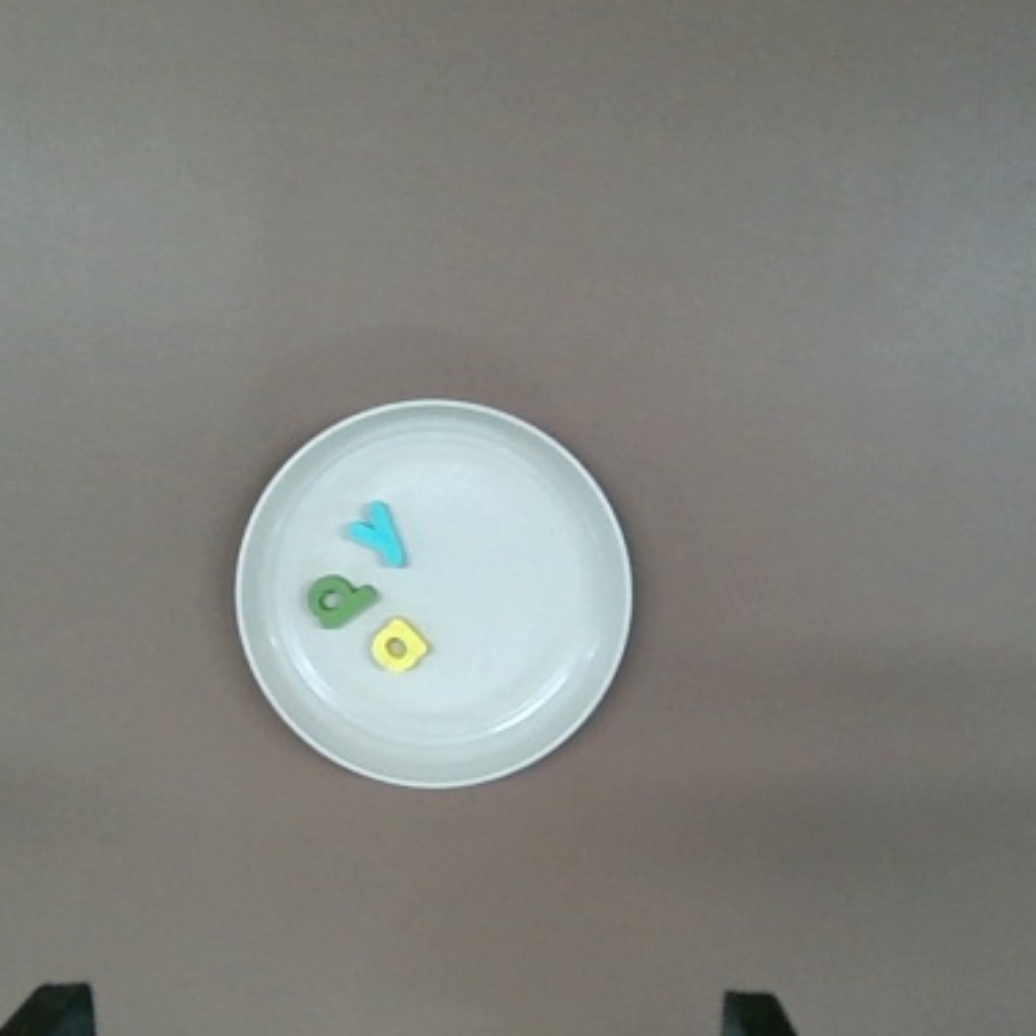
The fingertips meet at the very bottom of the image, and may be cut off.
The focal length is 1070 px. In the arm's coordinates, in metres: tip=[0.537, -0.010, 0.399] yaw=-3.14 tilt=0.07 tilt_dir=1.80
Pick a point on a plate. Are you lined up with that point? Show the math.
Plate: pixel (435, 581)
Where the gripper would land: (447, 602)
Gap right in the image ≈ -0.006 m
Gap up in the image ≈ 0.011 m
Image right, in the arm's axes = (cos(yaw), sin(yaw)) = (cos(-3.14), sin(-3.14)) = (-1.000, -0.002)
Image up, in the arm's axes = (-sin(yaw), cos(yaw)) = (0.002, -1.000)
Move = gap right * image right + gap up * image up = -0.006 * (-1.000, -0.002) + 0.011 * (0.002, -1.000) = (0.006, -0.011) m
Target = tip + move = (0.537, -0.010) + (0.006, -0.011) = (0.543, -0.021) m
Distance to move = sqrt(0.006^2 + (-0.011)^2) = 0.013 m
Lined up (within 0.02 m)? 0.013 < 0.02, so yes
